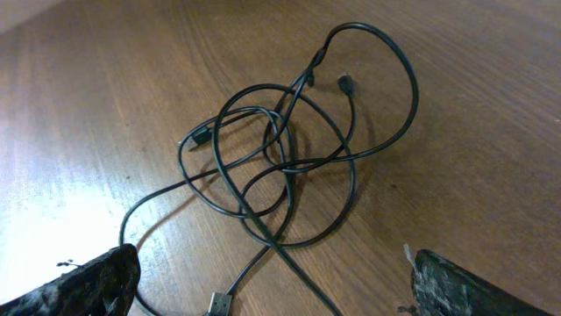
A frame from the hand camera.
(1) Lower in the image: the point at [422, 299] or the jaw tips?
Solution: In the image, the point at [422, 299] appears lower than the jaw tips.
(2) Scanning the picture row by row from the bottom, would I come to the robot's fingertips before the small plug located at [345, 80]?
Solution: Yes.
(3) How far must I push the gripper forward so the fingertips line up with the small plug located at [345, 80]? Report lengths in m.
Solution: 0.199 m forward.
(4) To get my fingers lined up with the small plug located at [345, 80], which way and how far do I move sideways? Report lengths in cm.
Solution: I'd say 6.2 cm right.
